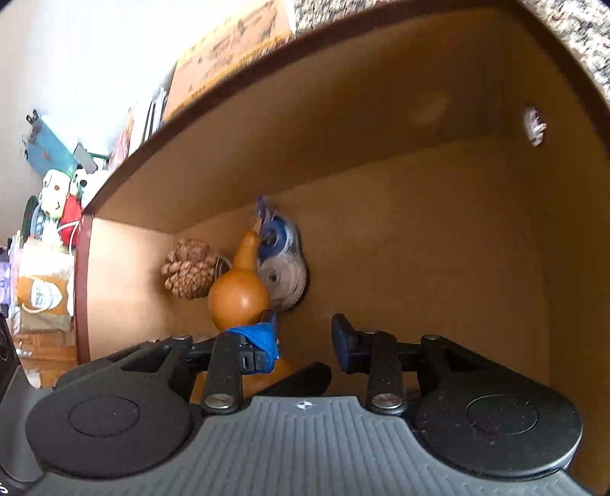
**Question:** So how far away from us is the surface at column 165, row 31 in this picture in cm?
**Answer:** 35.1 cm.

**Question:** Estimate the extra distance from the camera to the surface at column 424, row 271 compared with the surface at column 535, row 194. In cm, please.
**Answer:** Approximately 4.7 cm.

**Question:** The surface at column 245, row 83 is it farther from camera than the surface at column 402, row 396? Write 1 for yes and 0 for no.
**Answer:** 1

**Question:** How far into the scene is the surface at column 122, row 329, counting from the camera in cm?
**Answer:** 21.2 cm or so.

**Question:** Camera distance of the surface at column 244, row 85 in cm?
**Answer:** Close to 11.0 cm.

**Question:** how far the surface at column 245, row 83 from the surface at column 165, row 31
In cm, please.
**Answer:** Roughly 46.0 cm in a straight line.

